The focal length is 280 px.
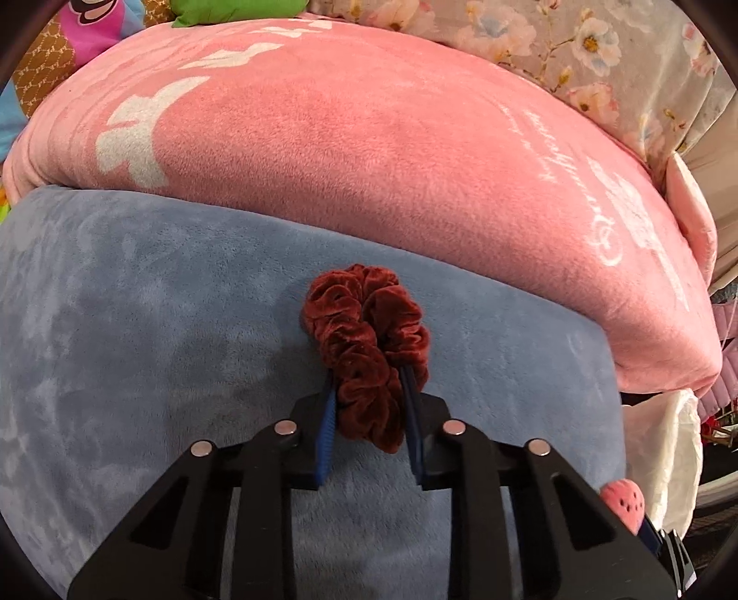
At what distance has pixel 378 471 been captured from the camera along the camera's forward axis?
11.5 centimetres

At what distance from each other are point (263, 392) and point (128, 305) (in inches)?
3.86

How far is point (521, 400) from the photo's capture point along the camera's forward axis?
0.483ft

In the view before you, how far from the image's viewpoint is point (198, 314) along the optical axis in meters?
0.132

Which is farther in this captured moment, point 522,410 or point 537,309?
point 537,309

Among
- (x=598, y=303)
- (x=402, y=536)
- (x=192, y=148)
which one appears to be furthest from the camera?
(x=598, y=303)

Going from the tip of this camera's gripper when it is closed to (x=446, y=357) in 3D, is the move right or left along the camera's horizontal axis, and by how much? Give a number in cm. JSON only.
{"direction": "right", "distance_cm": 4.3}

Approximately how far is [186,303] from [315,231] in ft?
0.297

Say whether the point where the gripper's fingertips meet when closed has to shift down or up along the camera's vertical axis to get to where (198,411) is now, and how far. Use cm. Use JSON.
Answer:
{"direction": "down", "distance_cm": 1.8}

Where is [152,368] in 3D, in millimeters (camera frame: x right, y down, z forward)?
(-111, 35, 111)

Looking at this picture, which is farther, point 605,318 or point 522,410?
point 605,318

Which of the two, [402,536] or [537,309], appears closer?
[402,536]

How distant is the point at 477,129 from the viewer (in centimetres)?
18.8

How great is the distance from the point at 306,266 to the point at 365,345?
69 mm

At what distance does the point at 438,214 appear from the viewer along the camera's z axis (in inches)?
6.35

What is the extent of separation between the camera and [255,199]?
0.551 ft

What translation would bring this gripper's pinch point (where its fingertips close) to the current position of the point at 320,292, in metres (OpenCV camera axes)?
(-0.023, -0.038, 0.003)

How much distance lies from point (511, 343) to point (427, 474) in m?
0.128

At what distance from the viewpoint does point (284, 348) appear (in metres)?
0.136

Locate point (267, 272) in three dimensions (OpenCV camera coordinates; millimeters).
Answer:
(-58, -15, 153)

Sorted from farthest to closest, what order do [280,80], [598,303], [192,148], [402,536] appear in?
[598,303] > [280,80] > [192,148] > [402,536]

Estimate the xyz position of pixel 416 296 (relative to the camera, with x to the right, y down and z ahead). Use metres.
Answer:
(0.028, -0.002, 0.168)

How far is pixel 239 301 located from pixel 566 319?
0.237 m

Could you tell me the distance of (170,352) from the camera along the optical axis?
0.118 metres

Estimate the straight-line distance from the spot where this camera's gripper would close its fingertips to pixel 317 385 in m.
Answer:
0.026

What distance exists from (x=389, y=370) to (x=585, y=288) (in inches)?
7.01

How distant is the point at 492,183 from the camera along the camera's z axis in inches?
6.16
